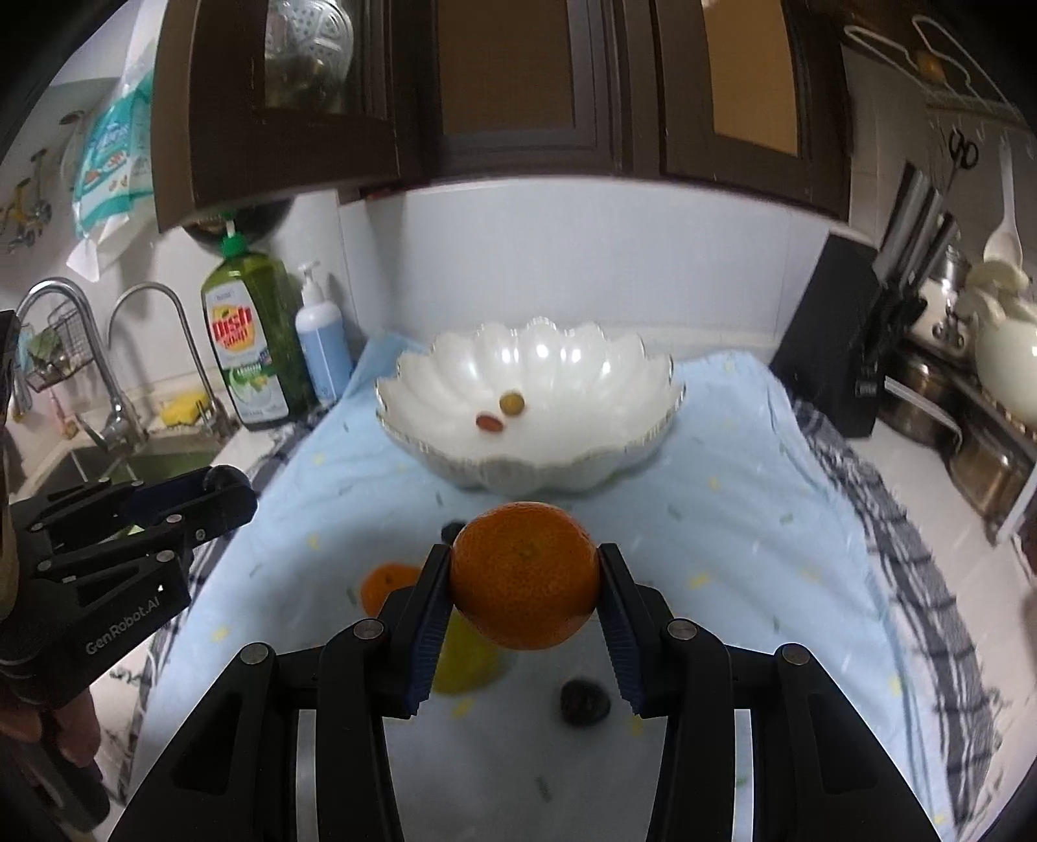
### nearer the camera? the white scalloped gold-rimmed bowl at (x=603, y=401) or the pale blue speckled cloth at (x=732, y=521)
The pale blue speckled cloth.

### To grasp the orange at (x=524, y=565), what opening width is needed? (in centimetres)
3.9 centimetres.

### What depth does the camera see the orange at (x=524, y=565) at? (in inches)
3.8 inches.

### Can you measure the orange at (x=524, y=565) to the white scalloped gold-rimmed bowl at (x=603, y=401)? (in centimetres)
33.9 centimetres.

